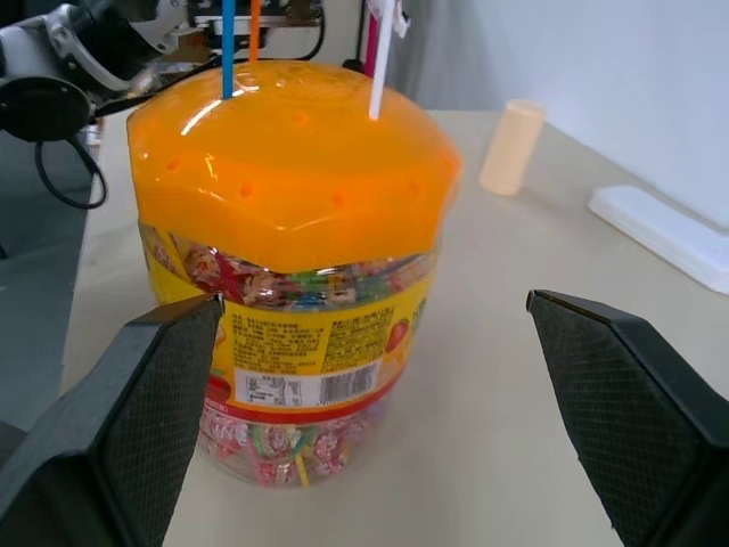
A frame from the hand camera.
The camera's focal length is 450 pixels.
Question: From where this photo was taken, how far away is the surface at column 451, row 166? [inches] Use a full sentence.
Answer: The surface at column 451, row 166 lies at roughly 7.4 in from the camera.

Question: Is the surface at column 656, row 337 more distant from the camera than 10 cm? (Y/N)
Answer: N.

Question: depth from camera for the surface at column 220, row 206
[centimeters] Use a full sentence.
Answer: Looking through the camera, the surface at column 220, row 206 is about 14.2 cm away.

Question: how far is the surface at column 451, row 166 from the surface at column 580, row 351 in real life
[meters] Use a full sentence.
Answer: In the real scene, the surface at column 580, row 351 and the surface at column 451, row 166 are separated by 0.120 m, point to point.

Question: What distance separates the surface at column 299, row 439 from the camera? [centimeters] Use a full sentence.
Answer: Seen from the camera, the surface at column 299, row 439 lies at a depth of 21.3 cm.

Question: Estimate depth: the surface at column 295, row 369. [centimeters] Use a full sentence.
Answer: The camera is separated from the surface at column 295, row 369 by 17.3 cm.

